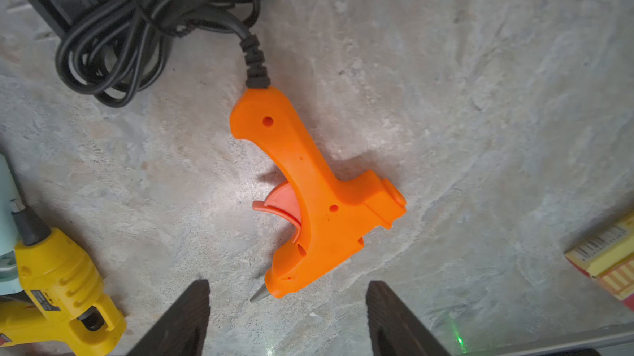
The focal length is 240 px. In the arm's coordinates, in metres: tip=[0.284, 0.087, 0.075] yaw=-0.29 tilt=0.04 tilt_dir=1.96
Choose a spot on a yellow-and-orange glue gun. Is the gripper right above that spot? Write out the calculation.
Yellow-and-orange glue gun: at (332, 209)
Going straight down, the gripper lands at: (291, 206)
Offset right in the image ≈ 0.023 m
Offset up in the image ≈ 0.005 m
Image right, in the arm's axes = (cos(yaw), sin(yaw)) = (cos(-0.29), sin(-0.29)) = (0.958, -0.286)
Image up, in the arm's axes = (-sin(yaw), cos(yaw)) = (0.286, 0.958)
Move = offset right · image right + offset up · image up = 0.023 · (0.958, -0.286) + 0.005 · (0.286, 0.958) = (0.023, -0.002) m
Target = tip + move = (0.284, 0.087) + (0.023, -0.002) = (0.307, 0.085) m
Length of the move = √(0.023² + (-0.002)²) = 0.023 m
Lined up (within 0.02 m)? 0.023 ≥ 0.02, so no
